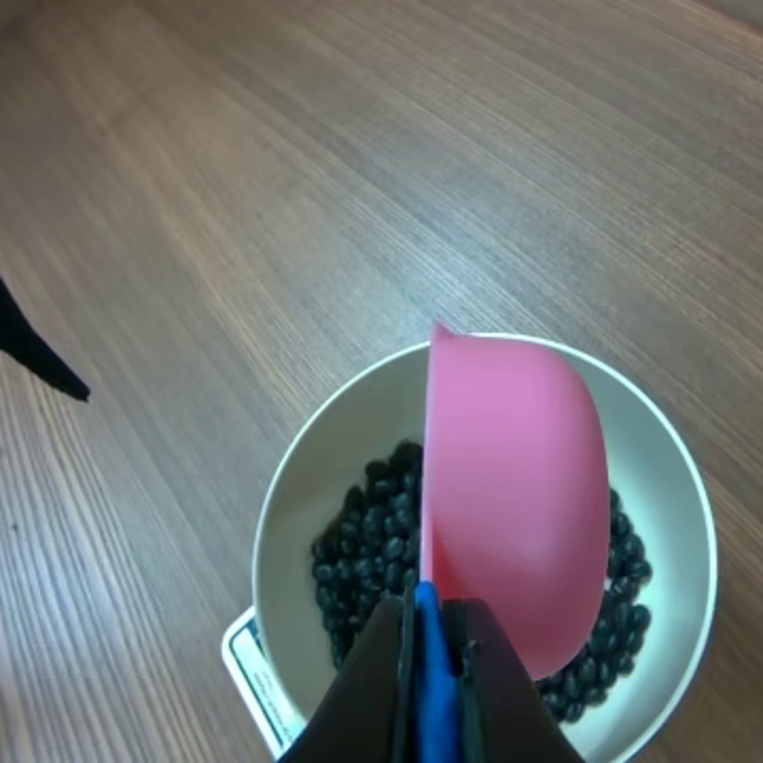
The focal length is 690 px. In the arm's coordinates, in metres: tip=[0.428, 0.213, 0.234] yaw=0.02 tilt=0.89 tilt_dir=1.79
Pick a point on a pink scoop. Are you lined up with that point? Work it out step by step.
Pink scoop: pixel (516, 463)
Spot straight below the gripper: (558, 679)
Gap right in the image ≈ 0.010 m (measured parallel to the ground, though from here the point appears left of the landing spot)
Gap up in the image ≈ 0.030 m
Image right, in the arm's axes = (cos(yaw), sin(yaw)) = (cos(0.02), sin(0.02)) = (1.000, 0.020)
Image up, in the arm's axes = (-sin(yaw), cos(yaw)) = (-0.020, 1.000)
Move = gap right * image right + gap up * image up = 0.010 * (1.000, 0.020) + 0.030 * (-0.020, 1.000) = (0.009, 0.030) m
Target = tip + move = (0.428, 0.213) + (0.009, 0.030) = (0.437, 0.243) m
Distance to move = sqrt(0.009^2 + 0.030^2) = 0.031 m
Lined up (within 0.02 m)? 0.031 >= 0.02, so no
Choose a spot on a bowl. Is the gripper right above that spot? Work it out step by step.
Bowl: pixel (369, 416)
Spot straight below the gripper: (558, 679)
Gap right in the image ≈ -0.073 m
Gap up in the image ≈ 0.104 m
Image right, in the arm's axes = (cos(yaw), sin(yaw)) = (cos(0.02), sin(0.02)) = (1.000, 0.020)
Image up, in the arm's axes = (-sin(yaw), cos(yaw)) = (-0.020, 1.000)
Move = gap right * image right + gap up * image up = -0.073 * (1.000, 0.020) + 0.104 * (-0.020, 1.000) = (-0.075, 0.103) m
Target = tip + move = (0.428, 0.213) + (-0.075, 0.103) = (0.353, 0.316) m
Distance to move = sqrt((-0.075)^2 + 0.103^2) = 0.127 m
Lined up (within 0.02 m)? 0.127 >= 0.02, so no
